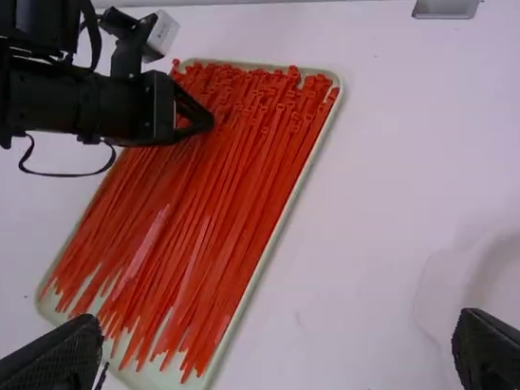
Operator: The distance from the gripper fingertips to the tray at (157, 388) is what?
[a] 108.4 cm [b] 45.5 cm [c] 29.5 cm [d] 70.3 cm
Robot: c
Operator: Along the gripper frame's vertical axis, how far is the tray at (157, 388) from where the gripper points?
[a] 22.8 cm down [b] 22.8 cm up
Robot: a
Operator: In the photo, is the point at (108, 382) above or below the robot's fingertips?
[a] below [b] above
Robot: a
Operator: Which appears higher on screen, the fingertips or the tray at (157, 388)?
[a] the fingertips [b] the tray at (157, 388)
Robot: a
